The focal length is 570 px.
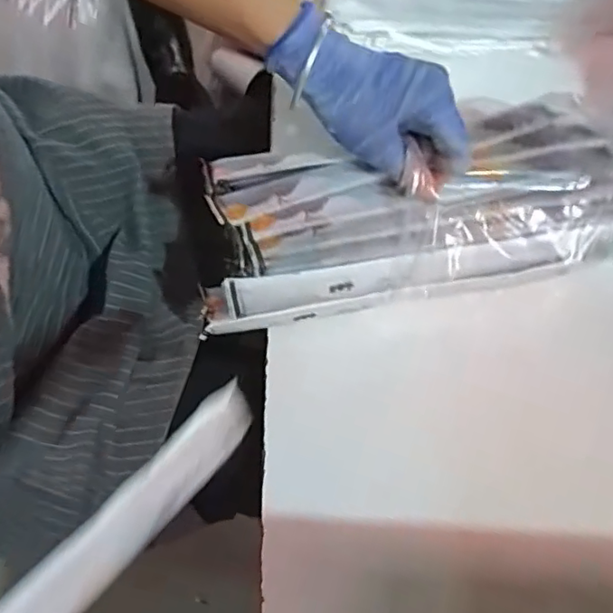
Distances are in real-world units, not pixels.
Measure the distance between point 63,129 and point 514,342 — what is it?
0.424m

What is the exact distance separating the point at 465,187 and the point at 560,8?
26.6cm

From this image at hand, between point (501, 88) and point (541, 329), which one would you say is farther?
point (501, 88)

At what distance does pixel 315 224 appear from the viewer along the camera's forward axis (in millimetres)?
385

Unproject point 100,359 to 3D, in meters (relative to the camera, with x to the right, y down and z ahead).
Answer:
(-0.154, 0.040, 0.424)

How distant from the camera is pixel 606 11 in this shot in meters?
0.531

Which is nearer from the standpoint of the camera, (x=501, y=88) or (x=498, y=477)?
(x=498, y=477)

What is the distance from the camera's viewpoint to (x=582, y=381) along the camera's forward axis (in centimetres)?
48.6

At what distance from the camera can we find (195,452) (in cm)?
26.3

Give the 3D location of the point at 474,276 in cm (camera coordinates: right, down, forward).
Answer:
(11.9, -2.1, 40.2)

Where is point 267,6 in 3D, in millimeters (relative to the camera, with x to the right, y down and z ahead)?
(-22, -171, 331)

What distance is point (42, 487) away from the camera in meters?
0.411

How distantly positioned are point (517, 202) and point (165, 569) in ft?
2.328

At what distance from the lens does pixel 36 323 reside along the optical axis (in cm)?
43.6

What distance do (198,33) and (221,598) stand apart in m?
0.793

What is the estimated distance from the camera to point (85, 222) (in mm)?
472

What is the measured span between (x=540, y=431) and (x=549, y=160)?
229mm

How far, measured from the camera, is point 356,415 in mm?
505

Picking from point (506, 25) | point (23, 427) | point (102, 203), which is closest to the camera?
point (23, 427)

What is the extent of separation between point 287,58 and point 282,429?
0.299 meters

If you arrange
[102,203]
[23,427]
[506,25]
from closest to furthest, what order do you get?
[23,427] < [102,203] < [506,25]

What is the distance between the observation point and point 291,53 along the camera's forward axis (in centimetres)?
33.9
